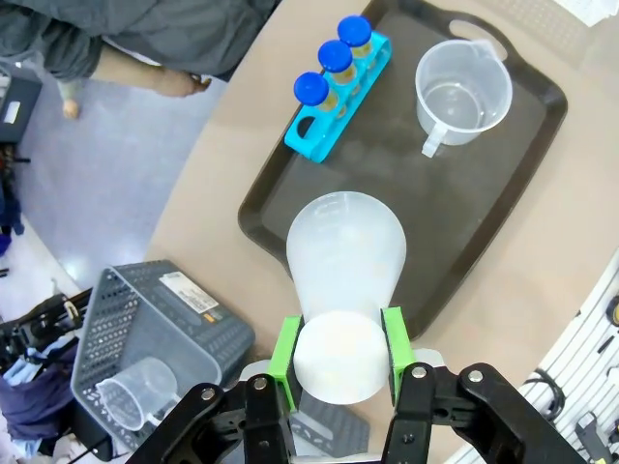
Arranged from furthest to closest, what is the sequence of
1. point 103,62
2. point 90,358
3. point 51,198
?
point 51,198 → point 90,358 → point 103,62

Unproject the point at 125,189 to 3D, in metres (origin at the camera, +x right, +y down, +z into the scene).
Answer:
(-0.976, -0.250, 1.655)

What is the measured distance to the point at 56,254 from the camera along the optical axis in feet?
6.20

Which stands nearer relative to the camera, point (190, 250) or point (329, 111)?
point (329, 111)

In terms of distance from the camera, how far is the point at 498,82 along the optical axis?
0.30 meters

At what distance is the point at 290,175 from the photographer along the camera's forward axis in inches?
18.20

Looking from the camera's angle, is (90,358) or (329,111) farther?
(90,358)

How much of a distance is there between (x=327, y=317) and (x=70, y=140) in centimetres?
230.0

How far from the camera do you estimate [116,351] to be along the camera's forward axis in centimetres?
56.4

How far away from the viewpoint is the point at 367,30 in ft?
1.00

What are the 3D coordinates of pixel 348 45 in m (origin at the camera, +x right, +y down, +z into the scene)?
(0.038, -0.193, 0.317)

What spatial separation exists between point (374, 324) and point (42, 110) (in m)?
2.72

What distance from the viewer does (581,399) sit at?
499 mm

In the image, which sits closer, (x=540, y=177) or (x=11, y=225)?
(x=540, y=177)

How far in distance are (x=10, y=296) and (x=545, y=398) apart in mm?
3398

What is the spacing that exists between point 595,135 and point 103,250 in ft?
6.91

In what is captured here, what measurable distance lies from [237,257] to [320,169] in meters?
0.17

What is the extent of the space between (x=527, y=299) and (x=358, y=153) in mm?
297

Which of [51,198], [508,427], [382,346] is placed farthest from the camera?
[51,198]

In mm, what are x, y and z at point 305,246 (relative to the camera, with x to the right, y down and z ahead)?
(-4, 5, 199)

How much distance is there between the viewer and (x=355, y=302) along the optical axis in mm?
142

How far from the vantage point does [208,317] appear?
45.9cm

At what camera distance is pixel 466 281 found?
421 mm
